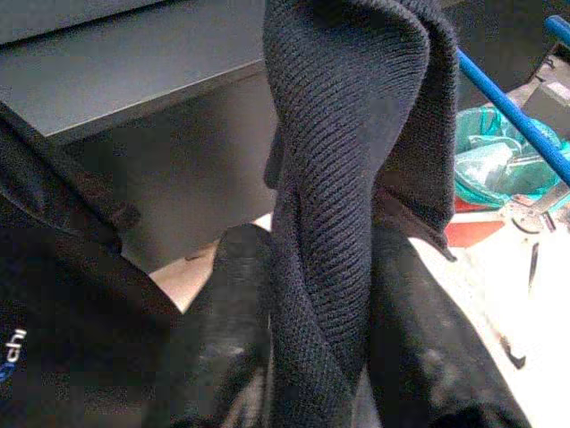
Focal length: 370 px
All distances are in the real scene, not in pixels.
**Find the distance between the spot at (359, 141) and the spot at (333, 189). Roughly is fine.**
About 1 cm

**how far away is the spot at (301, 259) from the camera in this shot
Roughly is fine.**
About 7 cm

**what depth is the spot at (332, 193) at
Roughly is fine.**
About 7 cm

**Give me the depth of the spot at (29, 68). Roughly is fine.**
About 42 cm

**is the spot at (267, 271) closer than 10 cm to the camera**
Yes

